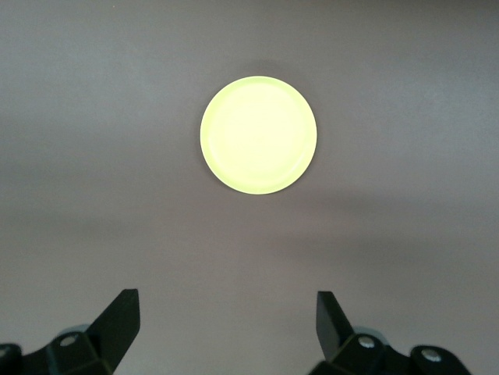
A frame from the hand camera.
1. Across, is the yellow plate bigger than 11 cm? Write 1 for yes and 0 for no.
1
